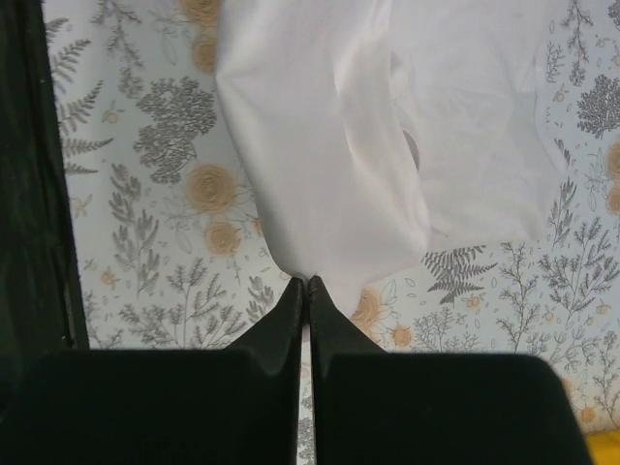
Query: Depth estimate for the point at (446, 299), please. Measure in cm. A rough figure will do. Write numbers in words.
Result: Thirty-eight centimetres.
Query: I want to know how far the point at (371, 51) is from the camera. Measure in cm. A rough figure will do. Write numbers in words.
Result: Twenty-nine centimetres.
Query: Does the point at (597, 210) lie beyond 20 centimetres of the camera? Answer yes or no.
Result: Yes.
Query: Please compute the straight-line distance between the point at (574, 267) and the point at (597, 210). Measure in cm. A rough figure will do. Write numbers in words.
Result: Six centimetres.
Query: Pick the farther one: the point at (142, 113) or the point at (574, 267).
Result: The point at (574, 267).
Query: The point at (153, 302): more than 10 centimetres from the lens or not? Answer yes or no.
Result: Yes.
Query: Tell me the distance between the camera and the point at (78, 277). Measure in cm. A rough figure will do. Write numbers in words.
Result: Thirty-one centimetres.
